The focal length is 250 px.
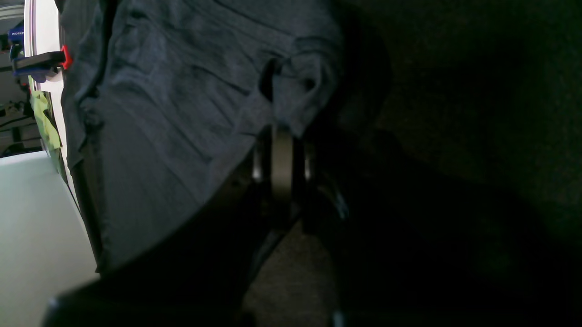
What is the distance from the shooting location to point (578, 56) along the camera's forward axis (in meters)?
0.062
